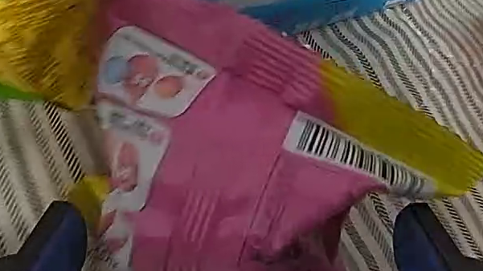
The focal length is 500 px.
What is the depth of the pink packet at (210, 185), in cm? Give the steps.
Actual size: about 5.4 cm
Endpoints: (110, 176), (358, 199)
Size in pixels = sqrt((358 - 110)^2 + (199 - 176)^2) = 249 px
Distance = focal length * actual size / size in pixels = 500 * 5.4 / 249 = 10.8 cm
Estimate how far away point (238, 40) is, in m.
0.11
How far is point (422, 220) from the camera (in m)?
0.10
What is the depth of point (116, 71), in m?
0.12
